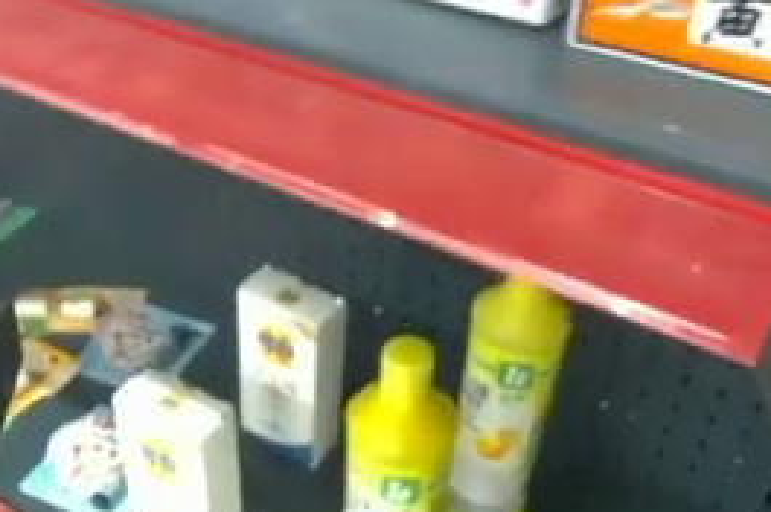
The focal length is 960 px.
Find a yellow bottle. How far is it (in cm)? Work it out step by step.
Position in the image: (402, 414)
Edges: (347, 494), (440, 497)
Size in the image = √((440 - 347)² + (497 - 494)²) = 93 px
Actual size ≈ 5.0 cm
Depth = focal length × actual size / size in the image = 960 × 5.0 / 93 = 51.6 cm
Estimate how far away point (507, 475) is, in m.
0.630
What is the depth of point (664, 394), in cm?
66.9
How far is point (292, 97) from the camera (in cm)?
31.7
